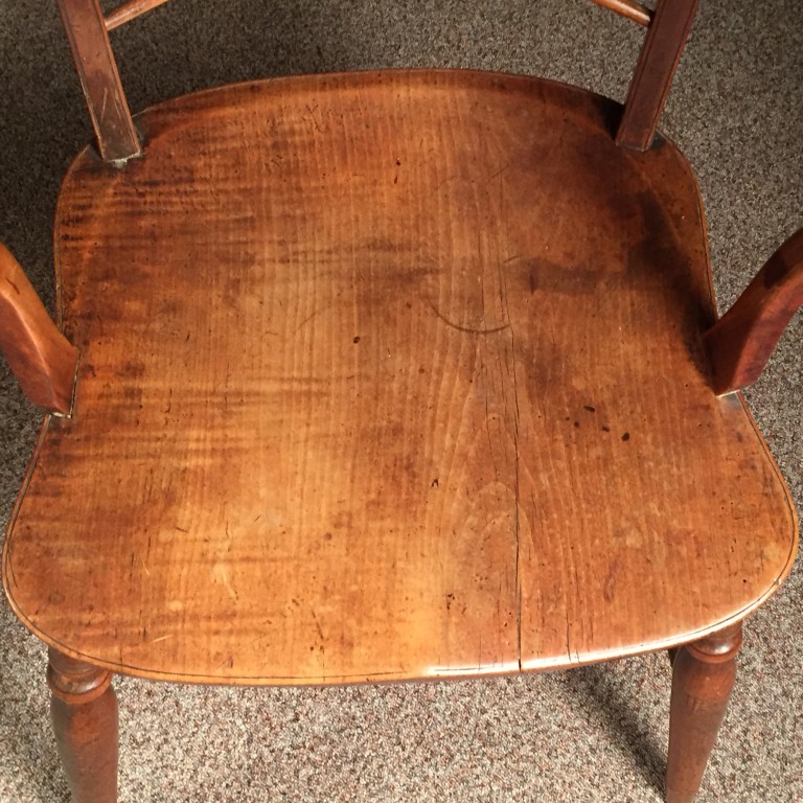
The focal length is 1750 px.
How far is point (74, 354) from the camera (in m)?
1.131
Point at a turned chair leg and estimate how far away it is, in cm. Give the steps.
Pixel: (697, 708)
Endpoints: (674, 802), (716, 633)
Size in pixels = √((716 - 674)² + (802 - 633)²) = 174 px
Physical size ≈ 11.8 cm
Distance from the camera = focal length · physical size / size in pixels = 1750 · 11.8 / 174 = 118.7 cm
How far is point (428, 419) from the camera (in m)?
1.115
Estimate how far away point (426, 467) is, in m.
1.097
